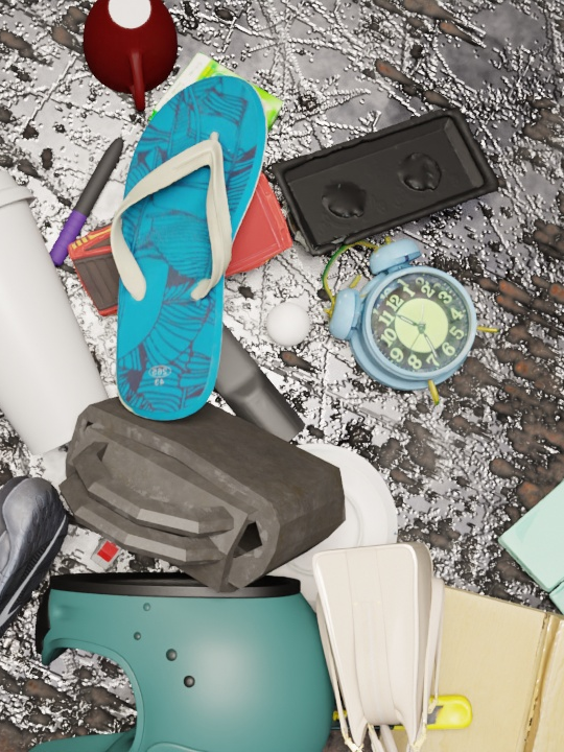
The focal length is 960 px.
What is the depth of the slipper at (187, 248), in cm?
75.8
